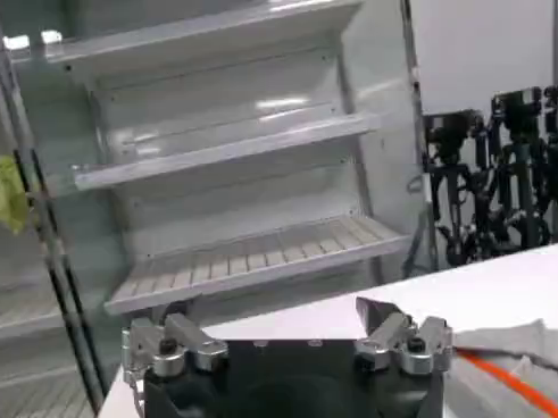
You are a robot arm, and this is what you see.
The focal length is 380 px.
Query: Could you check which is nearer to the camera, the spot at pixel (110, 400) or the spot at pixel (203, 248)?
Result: Going with the spot at pixel (110, 400).
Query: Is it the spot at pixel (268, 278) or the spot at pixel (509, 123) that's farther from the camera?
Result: My answer is the spot at pixel (509, 123).
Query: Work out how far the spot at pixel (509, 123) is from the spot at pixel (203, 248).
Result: It comes to 116 centimeters.
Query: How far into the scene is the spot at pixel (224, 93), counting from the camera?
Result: About 138 centimeters from the camera.
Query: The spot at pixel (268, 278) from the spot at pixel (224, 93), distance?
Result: Roughly 71 centimeters in a straight line.
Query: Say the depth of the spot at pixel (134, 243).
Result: Its depth is about 139 centimeters.
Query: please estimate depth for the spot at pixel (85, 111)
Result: The spot at pixel (85, 111) sits about 123 centimeters away.
